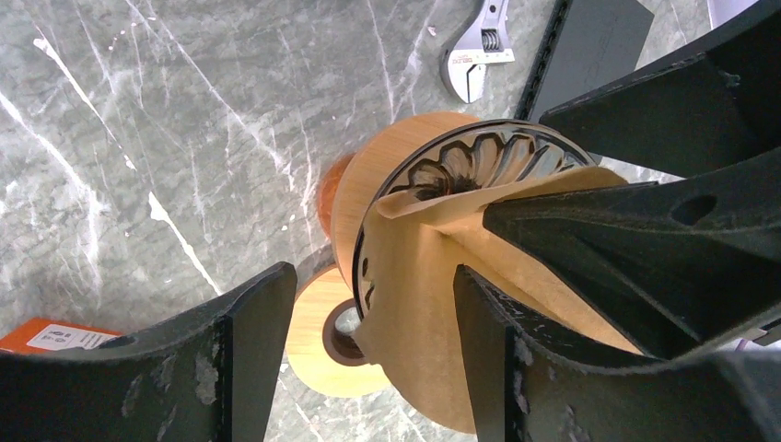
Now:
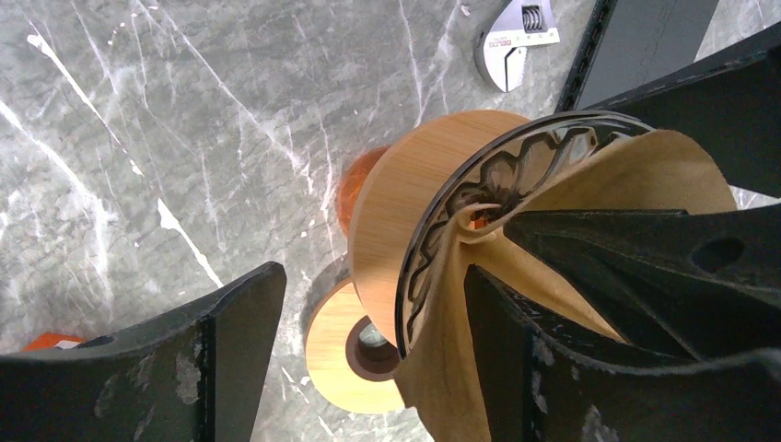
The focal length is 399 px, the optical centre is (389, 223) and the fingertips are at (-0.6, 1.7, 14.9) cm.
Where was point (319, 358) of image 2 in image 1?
[298, 343]
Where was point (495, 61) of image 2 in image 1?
[458, 75]
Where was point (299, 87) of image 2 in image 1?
[283, 93]
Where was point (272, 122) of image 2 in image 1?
[257, 124]
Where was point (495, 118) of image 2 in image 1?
[457, 120]
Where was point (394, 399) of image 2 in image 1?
[369, 383]
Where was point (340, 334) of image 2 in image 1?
[317, 320]
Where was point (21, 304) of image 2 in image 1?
[12, 289]
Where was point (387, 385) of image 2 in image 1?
[362, 370]
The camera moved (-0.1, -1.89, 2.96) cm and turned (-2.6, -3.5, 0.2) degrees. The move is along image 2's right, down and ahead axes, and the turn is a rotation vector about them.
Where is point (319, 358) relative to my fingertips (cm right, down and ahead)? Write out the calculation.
Match in image 1: (298, 343)
Lens distortion: small
Without the rotation = (298, 343) rotated by (2.6, 3.5, -0.2) degrees = (325, 322)
Shift in y = 322 − 358 = -36 px
Pixels from centre = 322 − 223 = 99 px
Depth = (focal length × move down − pixels from centre × move ahead) / shift = (399 × (-1.89) − 99 × 2.96) / (-36) = (-754.11 − 293.04) / (-36) = -1047.15 / (-36) = 29.1 cm
Right of the camera = (x − centre x) × depth / focal length = (319 − 389) × 29.1 / 399 = -5.1 cm
Down from the camera = (y − centre y) × depth / focal length = (358 − 223) × 29.1 / 399 = 9.8 cm
Offset = (right, down, depth) − fingertips = (-5.1, 9.8, 29.1) − (-0.6, 1.7, 14.9) = (-4.5, 8.1, 14.2) cm
Would closing now pinch that exact spot? no
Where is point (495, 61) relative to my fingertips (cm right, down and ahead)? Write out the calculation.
Match in image 1: (458, 75)
Lens distortion: small
Without the rotation = (458, 75) rotated by (2.6, 3.5, -0.2) degrees = (484, 52)
Shift in x = 484 − 495 = -11 px
Pixels from centre = 484 − 389 = 95 px
Depth = (focal length × move right − pixels from centre × move ahead) / shift = (399 × (-0.1) − 95 × 2.96) / (-11) = (-39.9 − 281.2) / (-11) = -321.1 / (-11) = 29.2 cm
Right of the camera ≈ 7.8 cm
Down from the camera ≈ -12.0 cm
Offset = (right, down, depth) − fingertips = (7.8, -12.0, 29.2) − (-0.6, 1.7, 14.9) = (8.4, -13.7, 14.3) cm
Would closing now pinch that exact spot? no
